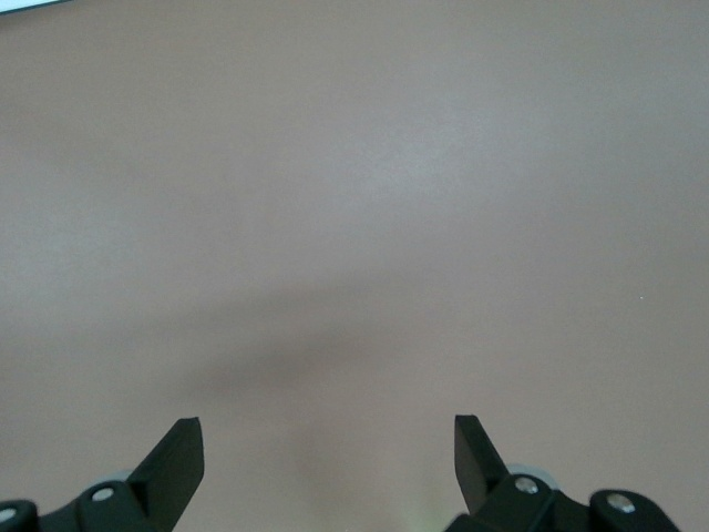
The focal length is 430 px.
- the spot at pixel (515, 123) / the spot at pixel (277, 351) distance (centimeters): 49.3
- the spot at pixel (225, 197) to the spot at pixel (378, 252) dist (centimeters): 24.3
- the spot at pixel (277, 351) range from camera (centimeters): 67.1
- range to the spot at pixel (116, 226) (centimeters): 65.2
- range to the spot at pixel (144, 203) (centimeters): 64.6
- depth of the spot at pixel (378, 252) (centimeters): 64.6
